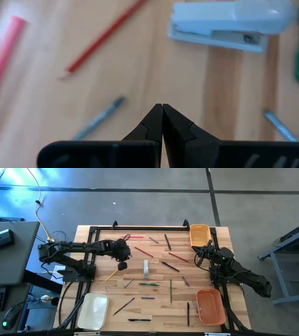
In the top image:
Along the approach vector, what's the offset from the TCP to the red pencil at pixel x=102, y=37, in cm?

11.1 cm

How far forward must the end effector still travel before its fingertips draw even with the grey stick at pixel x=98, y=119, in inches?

2.1 in

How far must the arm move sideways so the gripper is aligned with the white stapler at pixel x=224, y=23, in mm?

right by 66 mm

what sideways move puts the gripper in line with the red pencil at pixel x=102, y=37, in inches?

left by 2.9 in

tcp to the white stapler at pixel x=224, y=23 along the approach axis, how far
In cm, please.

7.2 cm

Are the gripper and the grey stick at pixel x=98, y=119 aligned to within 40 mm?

no

